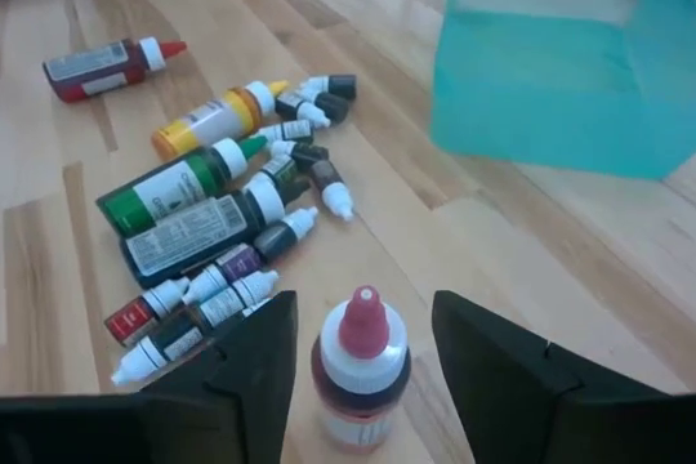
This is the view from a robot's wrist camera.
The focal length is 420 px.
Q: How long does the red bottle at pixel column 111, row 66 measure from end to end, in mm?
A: 121 millimetres
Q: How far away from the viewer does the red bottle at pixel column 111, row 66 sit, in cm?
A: 36.3 centimetres
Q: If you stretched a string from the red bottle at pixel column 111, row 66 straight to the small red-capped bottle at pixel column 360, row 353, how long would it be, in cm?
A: 35.8 centimetres
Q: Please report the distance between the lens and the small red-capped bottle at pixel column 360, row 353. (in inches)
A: 5.1 inches
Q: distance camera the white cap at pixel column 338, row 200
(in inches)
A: 10.6 inches
